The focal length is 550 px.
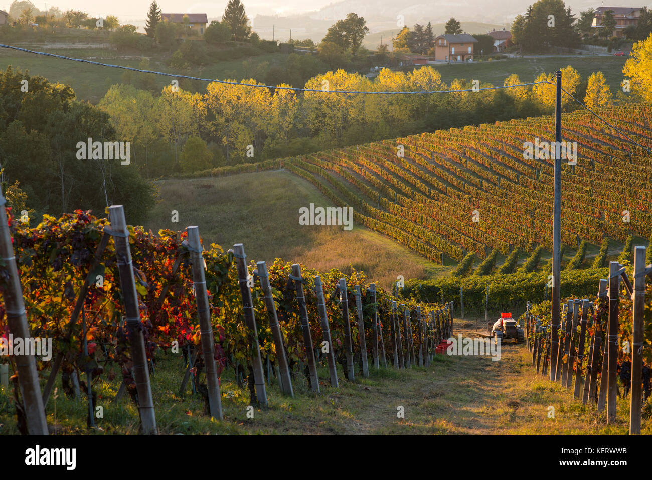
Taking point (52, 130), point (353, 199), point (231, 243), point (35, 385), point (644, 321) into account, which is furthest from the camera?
point (353, 199)

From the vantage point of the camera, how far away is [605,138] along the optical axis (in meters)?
51.5

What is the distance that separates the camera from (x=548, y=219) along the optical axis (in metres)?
38.1

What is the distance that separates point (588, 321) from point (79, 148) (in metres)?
31.8

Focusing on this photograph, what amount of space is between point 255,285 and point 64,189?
30253 millimetres

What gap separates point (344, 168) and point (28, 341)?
53.8 meters

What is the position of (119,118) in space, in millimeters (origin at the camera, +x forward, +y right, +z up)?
(63875, -23840, 13986)

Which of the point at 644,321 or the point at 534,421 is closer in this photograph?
the point at 644,321

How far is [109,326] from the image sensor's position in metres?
5.86

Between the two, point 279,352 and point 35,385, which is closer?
point 35,385

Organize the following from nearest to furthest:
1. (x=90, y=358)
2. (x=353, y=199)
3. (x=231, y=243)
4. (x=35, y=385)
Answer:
(x=35, y=385), (x=90, y=358), (x=231, y=243), (x=353, y=199)

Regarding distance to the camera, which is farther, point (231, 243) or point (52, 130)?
point (231, 243)

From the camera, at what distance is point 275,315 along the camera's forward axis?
25.0ft

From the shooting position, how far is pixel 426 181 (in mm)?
49469

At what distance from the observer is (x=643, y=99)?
70.8 meters

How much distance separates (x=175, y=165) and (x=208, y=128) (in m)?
10.7

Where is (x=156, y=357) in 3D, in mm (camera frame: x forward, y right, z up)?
(9609, -2943, -2043)

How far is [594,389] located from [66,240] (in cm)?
774

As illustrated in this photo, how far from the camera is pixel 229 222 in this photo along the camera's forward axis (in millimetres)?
45250

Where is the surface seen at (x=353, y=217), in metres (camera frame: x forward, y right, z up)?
(46.03, 2.27, 1.87)

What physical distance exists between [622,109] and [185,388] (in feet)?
220

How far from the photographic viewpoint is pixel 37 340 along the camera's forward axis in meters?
5.16

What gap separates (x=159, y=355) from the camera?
10.6 m
